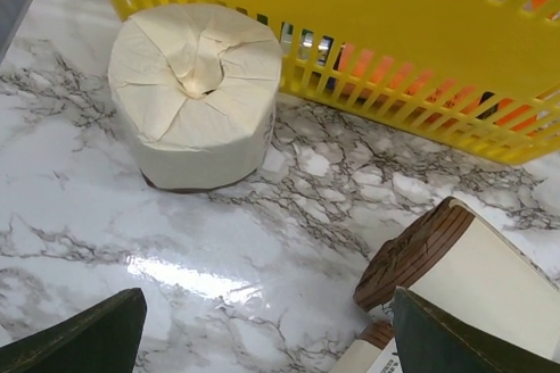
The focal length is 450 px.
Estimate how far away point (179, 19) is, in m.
0.292
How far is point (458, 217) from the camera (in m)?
0.291
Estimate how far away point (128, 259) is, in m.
0.367
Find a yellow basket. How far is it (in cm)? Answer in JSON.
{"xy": [501, 66], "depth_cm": 28.2}
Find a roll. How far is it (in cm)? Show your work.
Position in the image: (195, 68)
Edges: (113, 97), (274, 97)
Size in pixels = 274 - 113 = 161 px
True size ≈ 10.3 cm
Depth = focal length · true size / size in pixels = 450 · 10.3 / 161 = 28.8 cm
